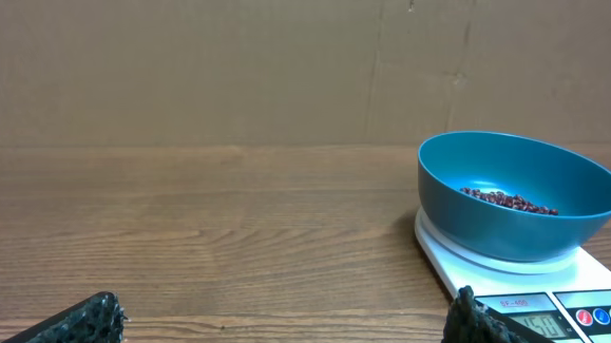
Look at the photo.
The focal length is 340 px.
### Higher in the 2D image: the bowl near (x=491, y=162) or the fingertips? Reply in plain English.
The bowl near (x=491, y=162) is higher in the 2D image.

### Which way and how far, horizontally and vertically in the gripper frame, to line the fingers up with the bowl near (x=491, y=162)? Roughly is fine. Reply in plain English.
The alignment correction needed for the bowl near (x=491, y=162) in gripper coordinates is 231 mm to the right and 69 mm down.

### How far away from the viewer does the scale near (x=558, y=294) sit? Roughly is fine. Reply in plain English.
I'd say 283 mm.

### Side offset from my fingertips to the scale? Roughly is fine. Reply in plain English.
About 226 mm to the right.

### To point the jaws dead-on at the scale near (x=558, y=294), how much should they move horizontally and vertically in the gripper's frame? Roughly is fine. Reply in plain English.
The sideways and vertical offset from the gripper's axis to the scale near (x=558, y=294) is 226 mm to the right and 131 mm down.

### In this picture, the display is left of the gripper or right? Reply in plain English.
Right.

